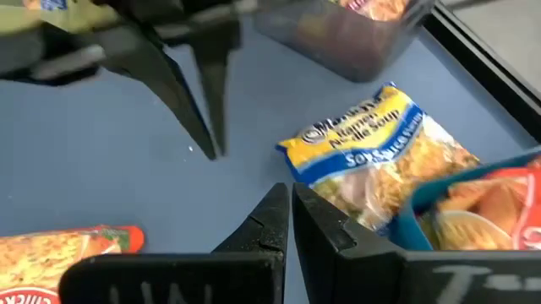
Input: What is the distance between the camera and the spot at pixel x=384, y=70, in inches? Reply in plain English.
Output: The spot at pixel x=384, y=70 is at a depth of 11.7 in.
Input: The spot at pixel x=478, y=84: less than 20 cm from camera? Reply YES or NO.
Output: NO
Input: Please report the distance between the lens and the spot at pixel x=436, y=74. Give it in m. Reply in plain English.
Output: From the viewpoint of this photo, the spot at pixel x=436, y=74 is 0.299 m away.
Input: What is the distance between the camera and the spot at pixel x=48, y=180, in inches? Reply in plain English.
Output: In this image, the depth of the spot at pixel x=48, y=180 is roughly 10.4 in.
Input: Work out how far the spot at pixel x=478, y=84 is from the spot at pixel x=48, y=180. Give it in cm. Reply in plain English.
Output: In the real scene, the spot at pixel x=478, y=84 and the spot at pixel x=48, y=180 are separated by 44.3 cm, point to point.
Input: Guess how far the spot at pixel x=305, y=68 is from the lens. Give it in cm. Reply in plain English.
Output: The camera is separated from the spot at pixel x=305, y=68 by 31.6 cm.
